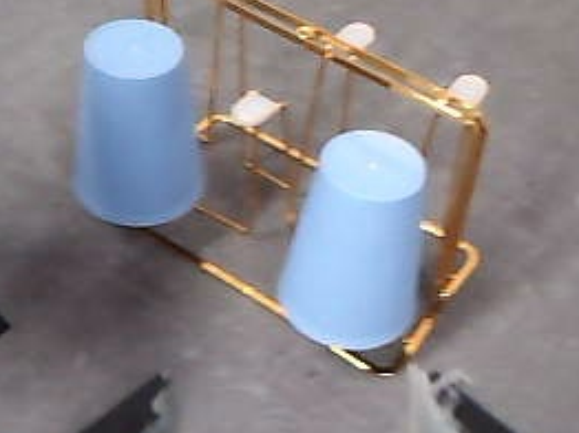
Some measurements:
1. Check whether the width of the blue cup at (135, 177) is under 110 millimetres.
yes
2. Give the depth of the blue cup at (135, 177) relative to the camera. (in millimeters) Roughly is fine. Write numbers in words.
five hundred sixty-five millimetres
3. How long does the blue cup at (135, 177) measure from end to end in millimeters? Roughly is fine. Write numbers in words.
one hundred nineteen millimetres
